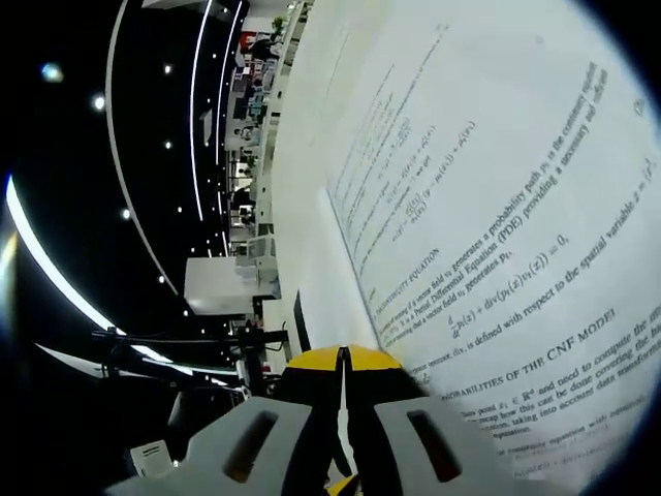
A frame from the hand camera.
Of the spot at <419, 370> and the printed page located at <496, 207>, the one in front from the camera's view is the printed page located at <496, 207>.
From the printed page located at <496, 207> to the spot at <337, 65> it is 24.1 cm.
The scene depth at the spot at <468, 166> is 5.5 cm.
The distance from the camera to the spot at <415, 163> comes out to 7.8 cm.
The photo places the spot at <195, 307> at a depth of 393.9 cm.
